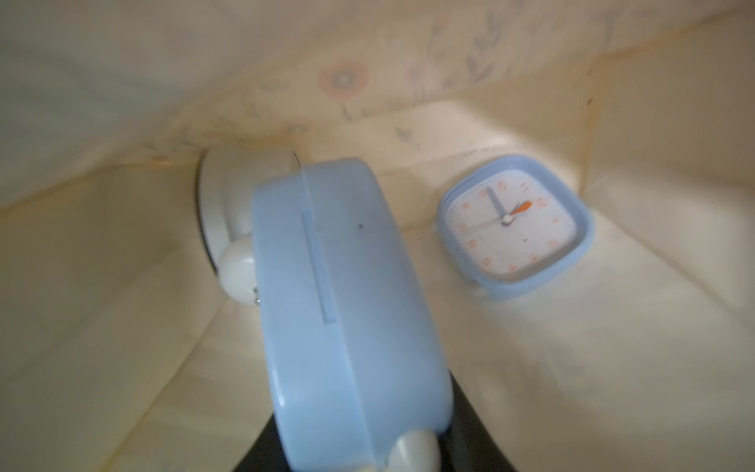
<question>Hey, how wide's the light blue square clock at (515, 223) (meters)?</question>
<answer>0.097 meters</answer>
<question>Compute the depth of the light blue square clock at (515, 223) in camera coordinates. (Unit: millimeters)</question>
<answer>203 millimeters</answer>
